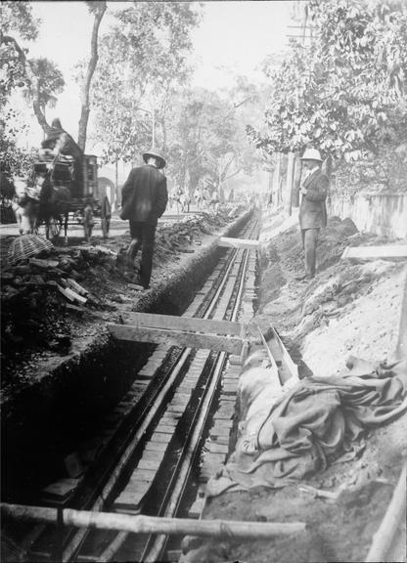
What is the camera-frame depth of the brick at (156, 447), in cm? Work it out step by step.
Edges: (146, 445), (167, 447)
Real size across the view ~ 19.1 cm
Apparent size = sqrt((167 - 146)**2 + (447 - 445)**2) = 21 px
Focal length ~ 510 px
Depth = focal length * real size / apparent size = 510 * 19.1 / 21 = 463.9 cm
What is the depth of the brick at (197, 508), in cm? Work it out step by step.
Edges: (203, 497), (192, 518)
Real size across the view ~ 16.6 cm
Apparent size = sqrt((203 - 192)**2 + (518 - 497)**2) = 24 px
Depth = focal length * real size / apparent size = 510 * 16.6 / 24 = 352.8 cm
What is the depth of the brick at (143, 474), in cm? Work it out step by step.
Edges: (132, 474), (155, 476)
Real size across the view ~ 18.1 cm
Apparent size = sqrt((155 - 132)**2 + (476 - 474)**2) = 23 px
Depth = focal length * real size / apparent size = 510 * 18.1 / 23 = 401.3 cm
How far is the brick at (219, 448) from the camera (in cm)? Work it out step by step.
Edges: (209, 447), (228, 448)
Real size across the view ~ 16.7 cm
Apparent size = sqrt((228 - 209)**2 + (448 - 447)**2) = 19 px
Depth = focal length * real size / apparent size = 510 * 16.7 / 19 = 448.3 cm
